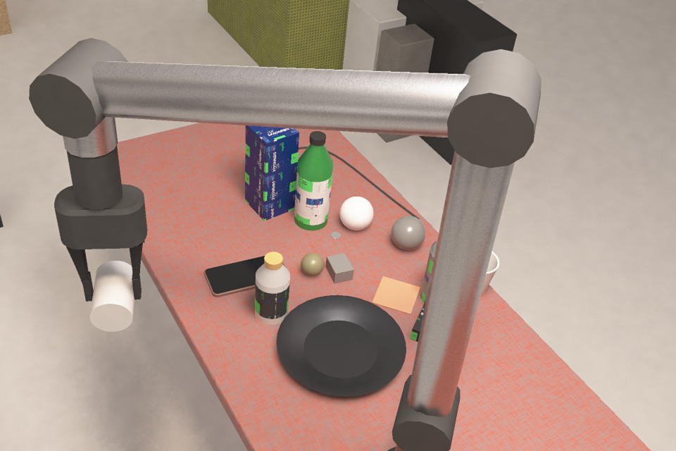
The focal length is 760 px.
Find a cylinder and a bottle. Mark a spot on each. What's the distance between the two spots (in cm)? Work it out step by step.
Cylinder: at (113, 297), depth ≈ 97.7 cm
Bottle: at (272, 290), depth ≈ 126.0 cm
Gap across the image ≈ 18.0 cm
Depth gap = 126.0 - 97.7 = 28.3 cm
Distance = √(gap across the image² + depth gap²) = √(18.0² + 28.3²) = 33.5 cm
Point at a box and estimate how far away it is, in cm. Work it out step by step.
Location: (271, 170)
Edge pixels: (245, 172), (295, 175)
Size in the image = √((295 - 245)² + (175 - 172)²) = 50 px
True size ≈ 10.0 cm
Depth = focal length × true size / size in the image = 760 × 10.0 / 50 = 152.0 cm
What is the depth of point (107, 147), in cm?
83.7
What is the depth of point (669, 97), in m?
3.597
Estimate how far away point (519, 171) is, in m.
3.043
